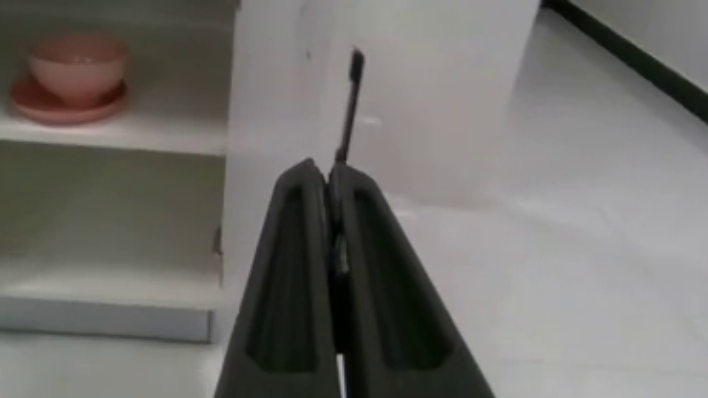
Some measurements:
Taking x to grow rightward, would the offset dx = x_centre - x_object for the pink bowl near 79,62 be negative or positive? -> positive
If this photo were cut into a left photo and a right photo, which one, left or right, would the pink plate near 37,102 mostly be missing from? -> right
